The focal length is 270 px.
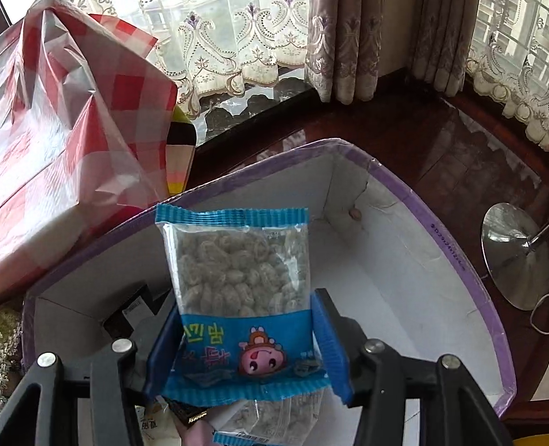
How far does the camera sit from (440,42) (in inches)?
34.88

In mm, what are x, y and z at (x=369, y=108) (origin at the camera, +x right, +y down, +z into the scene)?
(472, -553, 1186)

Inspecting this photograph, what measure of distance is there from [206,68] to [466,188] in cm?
116.5

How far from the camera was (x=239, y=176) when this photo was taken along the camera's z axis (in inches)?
7.71

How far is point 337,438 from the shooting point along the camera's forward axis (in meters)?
0.189

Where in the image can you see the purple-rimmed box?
(466, 258)

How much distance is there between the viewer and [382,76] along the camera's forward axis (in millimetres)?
1148

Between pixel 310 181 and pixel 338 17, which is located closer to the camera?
pixel 310 181

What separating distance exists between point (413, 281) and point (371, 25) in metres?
0.911

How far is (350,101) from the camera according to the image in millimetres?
991

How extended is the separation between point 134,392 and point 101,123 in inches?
8.37

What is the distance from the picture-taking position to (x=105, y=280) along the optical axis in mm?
203

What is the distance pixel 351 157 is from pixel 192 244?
0.147 meters

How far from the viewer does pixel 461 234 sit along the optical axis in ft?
2.827

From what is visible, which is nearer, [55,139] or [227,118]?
[55,139]

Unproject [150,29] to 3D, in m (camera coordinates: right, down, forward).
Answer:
(-0.352, -0.578, 0.594)

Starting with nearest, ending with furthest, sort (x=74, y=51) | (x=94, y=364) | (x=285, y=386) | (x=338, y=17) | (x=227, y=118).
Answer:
(x=94, y=364) → (x=285, y=386) → (x=74, y=51) → (x=338, y=17) → (x=227, y=118)

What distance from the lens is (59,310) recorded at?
0.600 feet
